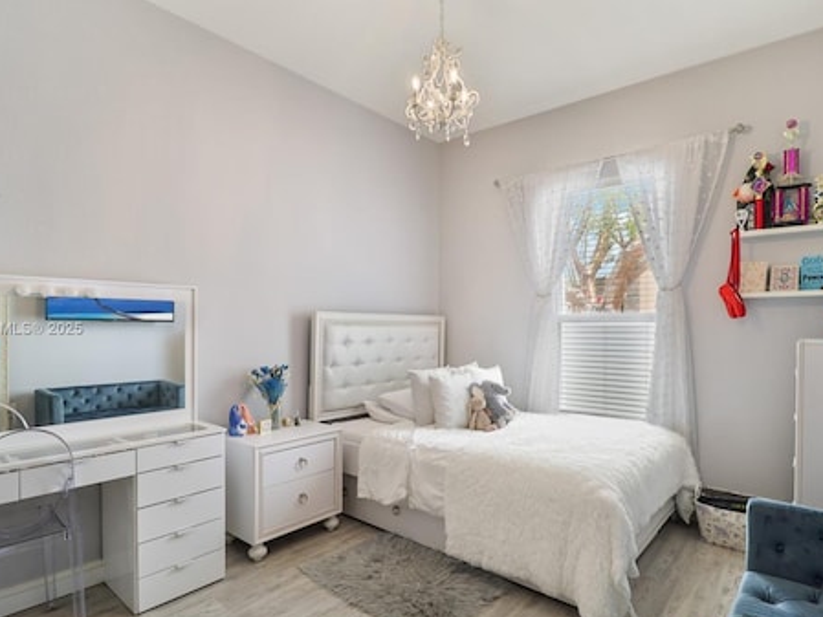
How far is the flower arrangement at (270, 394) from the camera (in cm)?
307.0
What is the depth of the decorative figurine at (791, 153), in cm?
282.8
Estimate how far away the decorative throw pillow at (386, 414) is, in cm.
356.5
